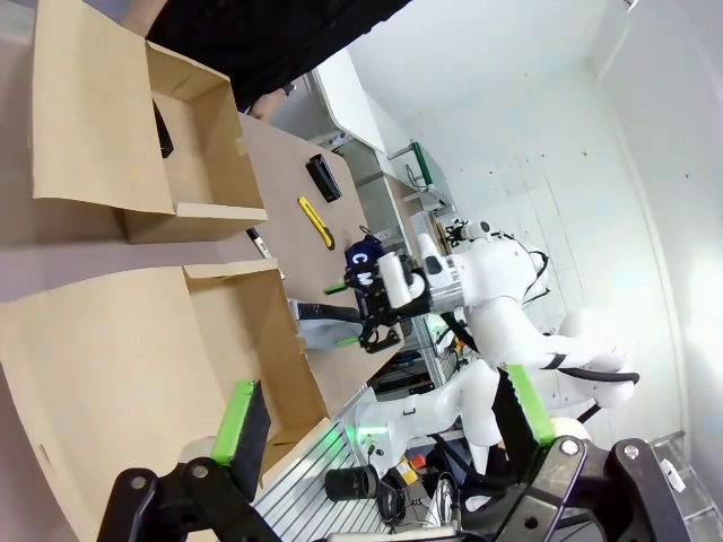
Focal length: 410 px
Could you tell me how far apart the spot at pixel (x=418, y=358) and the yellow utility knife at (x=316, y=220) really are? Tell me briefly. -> Best guess: 1.50 meters.
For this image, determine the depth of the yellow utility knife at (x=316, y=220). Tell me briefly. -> Depth: 0.90 meters.
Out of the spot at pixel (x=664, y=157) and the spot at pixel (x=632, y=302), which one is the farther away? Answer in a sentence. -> The spot at pixel (x=632, y=302) is deeper.
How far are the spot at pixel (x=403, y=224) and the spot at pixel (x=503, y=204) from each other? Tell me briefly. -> Around 1.56 meters, point to point.
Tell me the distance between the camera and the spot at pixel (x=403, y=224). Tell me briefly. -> Close to 2.02 meters.
